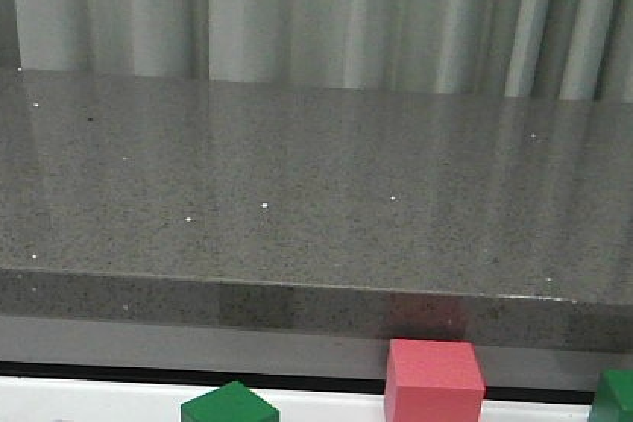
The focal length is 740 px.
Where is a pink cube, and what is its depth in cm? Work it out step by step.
Pixel: (434, 380)
Endpoints: (386, 395), (481, 400)
Apparent span = √((481 - 386)² + (400 - 395)²) = 95 px
Actual span ≈ 6.4 cm
Distance = focal length · actual span / apparent span = 740 · 6.4 / 95 = 49.9 cm
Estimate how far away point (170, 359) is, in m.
0.583
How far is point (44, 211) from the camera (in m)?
0.635
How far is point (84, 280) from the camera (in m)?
0.547
